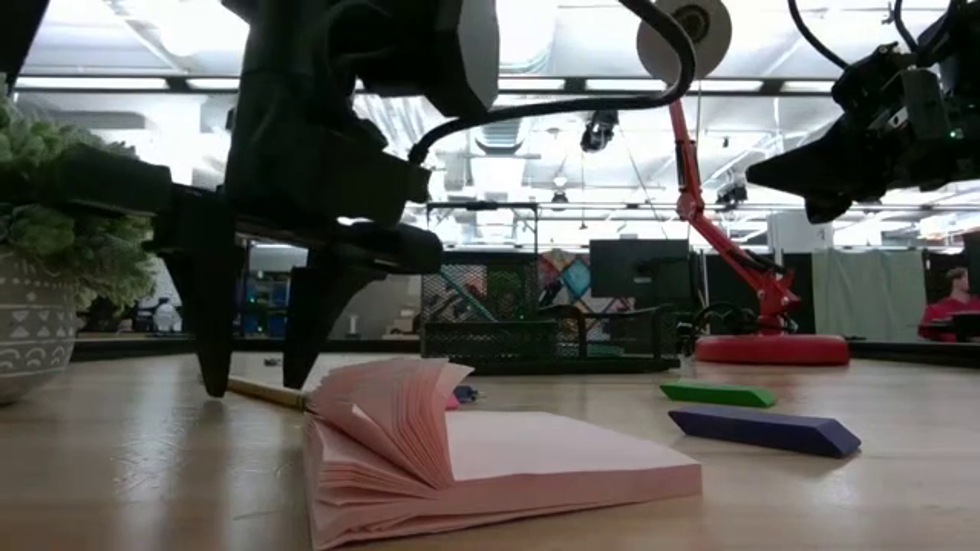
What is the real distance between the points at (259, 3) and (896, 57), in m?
0.437
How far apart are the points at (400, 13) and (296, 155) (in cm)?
8.1
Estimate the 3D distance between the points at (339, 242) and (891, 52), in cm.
42.4
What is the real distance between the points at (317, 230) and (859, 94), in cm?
43.9
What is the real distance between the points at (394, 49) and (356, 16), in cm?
2.3
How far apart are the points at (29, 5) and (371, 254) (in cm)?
33.7
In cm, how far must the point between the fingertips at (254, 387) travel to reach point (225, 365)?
2.3
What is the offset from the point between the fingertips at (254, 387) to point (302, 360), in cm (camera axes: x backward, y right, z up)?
-1.0, 2.0, 1.2
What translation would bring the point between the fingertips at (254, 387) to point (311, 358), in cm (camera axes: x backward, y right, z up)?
-1.3, 2.4, 1.2
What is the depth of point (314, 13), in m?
0.247
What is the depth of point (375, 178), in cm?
20.8
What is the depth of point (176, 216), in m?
0.209
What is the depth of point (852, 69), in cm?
40.5
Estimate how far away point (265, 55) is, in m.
0.242
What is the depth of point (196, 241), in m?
0.207
